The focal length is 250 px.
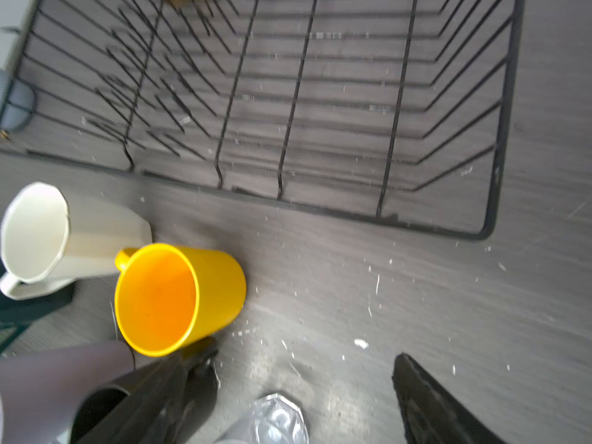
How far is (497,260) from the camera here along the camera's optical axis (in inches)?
9.21

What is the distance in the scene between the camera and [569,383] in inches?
8.27

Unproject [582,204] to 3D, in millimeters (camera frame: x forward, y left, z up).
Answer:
(227, -253, 15)

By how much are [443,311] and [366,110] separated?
209mm

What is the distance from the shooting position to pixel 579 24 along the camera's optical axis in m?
0.251

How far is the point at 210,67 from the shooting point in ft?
1.081

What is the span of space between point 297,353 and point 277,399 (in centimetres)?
4.8

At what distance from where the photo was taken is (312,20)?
0.310 metres

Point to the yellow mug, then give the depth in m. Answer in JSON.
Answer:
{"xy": [177, 296], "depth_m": 0.261}

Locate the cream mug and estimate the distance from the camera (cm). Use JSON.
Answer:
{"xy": [39, 234], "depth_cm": 25.2}

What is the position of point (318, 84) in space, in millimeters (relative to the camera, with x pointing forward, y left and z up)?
(295, -25, 152)

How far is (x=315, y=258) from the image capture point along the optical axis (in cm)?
27.0

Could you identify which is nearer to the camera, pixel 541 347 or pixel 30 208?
pixel 541 347

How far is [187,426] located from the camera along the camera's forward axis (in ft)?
0.223

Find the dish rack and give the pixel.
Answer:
[490,154]

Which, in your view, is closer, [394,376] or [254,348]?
[394,376]

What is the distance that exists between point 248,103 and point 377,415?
0.349 metres

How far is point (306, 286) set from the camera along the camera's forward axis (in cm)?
26.8

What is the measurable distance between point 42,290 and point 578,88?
22.59 inches

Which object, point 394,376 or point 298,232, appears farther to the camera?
point 298,232
